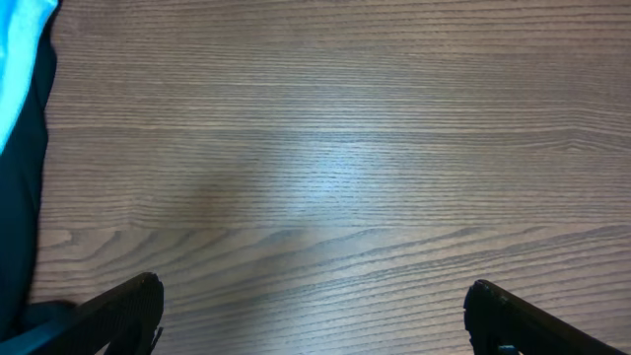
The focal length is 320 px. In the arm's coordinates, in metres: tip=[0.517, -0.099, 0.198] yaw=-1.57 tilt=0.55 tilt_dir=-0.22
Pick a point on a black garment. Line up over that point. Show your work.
Black garment: pixel (25, 149)
Where the gripper would land: (284, 232)
Offset right in the picture: about -0.215 m
Offset up in the picture: about 0.067 m
Picture right, in the arm's axes = (cos(yaw), sin(yaw)) = (cos(-1.57), sin(-1.57)) = (0.001, -1.000)
Picture up, in the arm's axes = (-sin(yaw), cos(yaw)) = (1.000, 0.001)
Move = offset right * picture right + offset up * picture up = -0.215 * (0.001, -1.000) + 0.067 * (1.000, 0.001) = (0.067, 0.215) m
Goal = tip + move = (0.517, -0.099) + (0.067, 0.215) = (0.584, 0.116) m
Length of the move = sqrt(0.067^2 + 0.215^2) = 0.225 m
Lined up before the move (within 0.02 m)? 0.225 >= 0.02, so no
